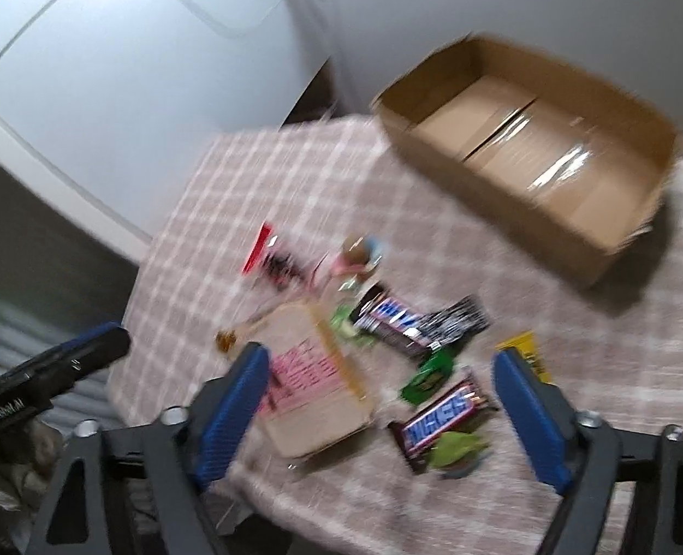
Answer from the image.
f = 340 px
the green packet at 428,379 depth value:
22 cm.
viewer distance to the spot at 334,110:
84 cm.
less depth (the pink checked tablecloth at 622,351 vs the open cardboard box at 530,154):
The pink checked tablecloth.
